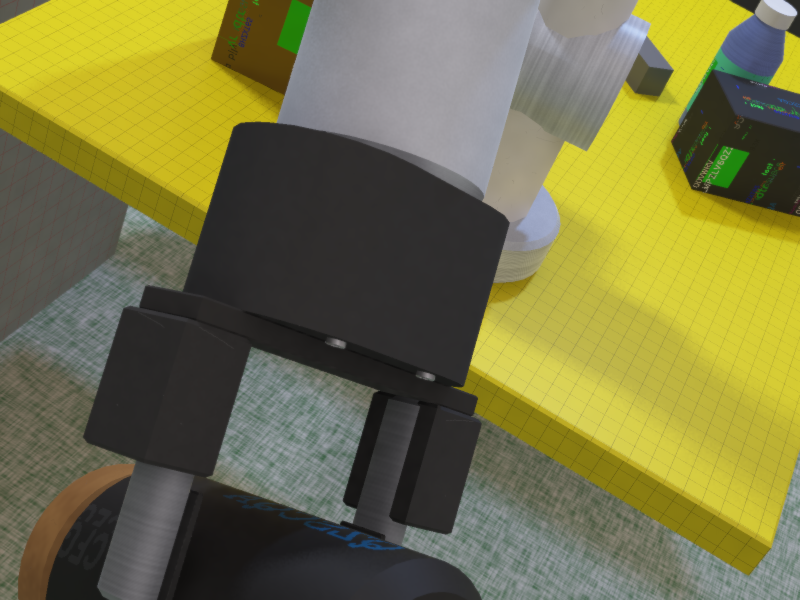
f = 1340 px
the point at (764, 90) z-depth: 1066 mm
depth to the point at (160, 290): 312 mm
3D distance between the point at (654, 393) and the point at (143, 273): 1217 mm
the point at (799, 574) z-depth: 1936 mm
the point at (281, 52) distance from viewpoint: 932 mm
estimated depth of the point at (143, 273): 1929 mm
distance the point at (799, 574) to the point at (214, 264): 1779 mm
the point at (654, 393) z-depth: 838 mm
